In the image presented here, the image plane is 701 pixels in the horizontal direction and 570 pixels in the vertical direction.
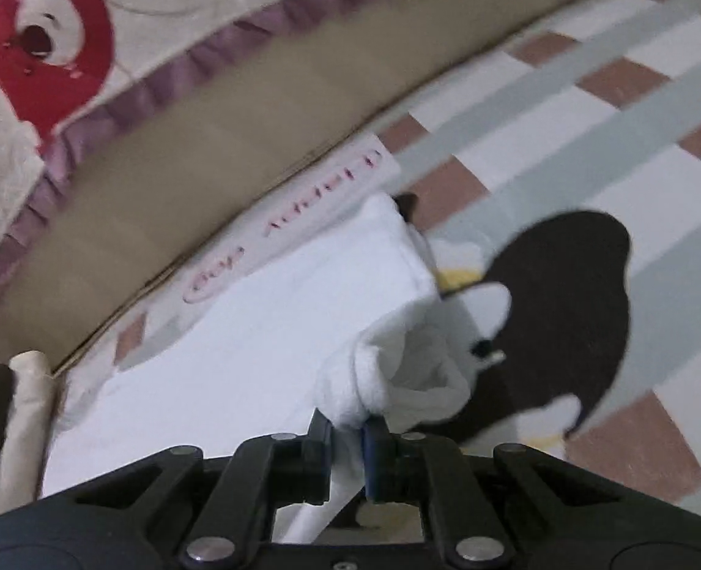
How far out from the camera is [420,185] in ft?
1.299

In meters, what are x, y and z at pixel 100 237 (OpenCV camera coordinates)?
(-0.351, -0.071, 0.568)

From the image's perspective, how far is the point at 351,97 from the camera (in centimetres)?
52.6

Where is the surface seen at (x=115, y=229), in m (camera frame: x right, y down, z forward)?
(-0.326, -0.080, 0.567)

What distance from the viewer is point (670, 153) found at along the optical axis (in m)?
0.258

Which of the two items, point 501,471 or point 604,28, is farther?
point 604,28

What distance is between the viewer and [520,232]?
298 millimetres

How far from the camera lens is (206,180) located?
1.824 feet

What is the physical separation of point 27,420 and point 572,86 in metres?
0.804

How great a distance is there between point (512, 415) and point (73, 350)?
0.721m

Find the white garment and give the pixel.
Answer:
(253,343)

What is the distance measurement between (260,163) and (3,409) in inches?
20.74

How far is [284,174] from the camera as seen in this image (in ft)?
1.862

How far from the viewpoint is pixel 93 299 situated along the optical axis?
624 millimetres

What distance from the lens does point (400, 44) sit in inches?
19.37

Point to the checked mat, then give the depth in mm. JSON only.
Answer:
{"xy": [657, 147], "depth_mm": 268}

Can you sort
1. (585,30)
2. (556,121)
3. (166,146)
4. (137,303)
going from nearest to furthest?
(556,121), (585,30), (166,146), (137,303)

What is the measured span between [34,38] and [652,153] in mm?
631
